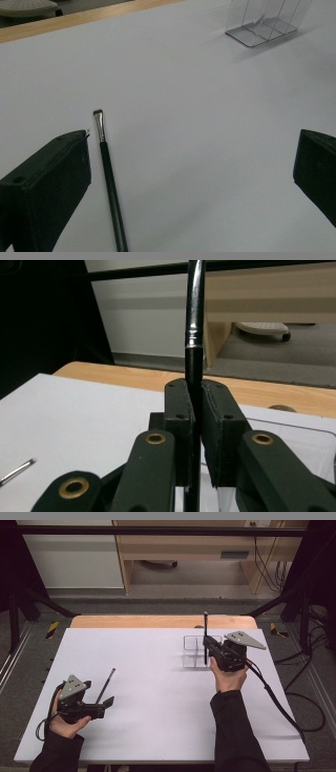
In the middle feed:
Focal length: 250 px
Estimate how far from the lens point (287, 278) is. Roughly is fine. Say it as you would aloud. Forty-six inches
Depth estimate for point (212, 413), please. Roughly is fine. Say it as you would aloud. Three inches
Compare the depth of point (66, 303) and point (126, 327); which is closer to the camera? Point (66, 303)
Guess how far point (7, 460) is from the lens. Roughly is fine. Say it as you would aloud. Fifteen inches
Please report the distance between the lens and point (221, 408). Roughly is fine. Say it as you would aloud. Three inches
